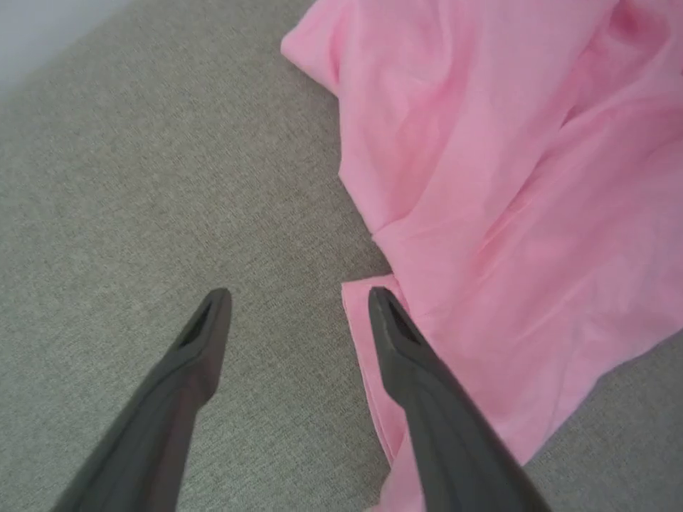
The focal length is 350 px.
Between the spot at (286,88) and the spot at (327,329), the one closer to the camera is the spot at (327,329).
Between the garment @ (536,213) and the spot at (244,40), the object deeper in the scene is the spot at (244,40).
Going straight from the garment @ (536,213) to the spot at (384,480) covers 6 in.
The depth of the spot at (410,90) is 7 in.
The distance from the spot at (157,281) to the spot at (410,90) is 6 in.
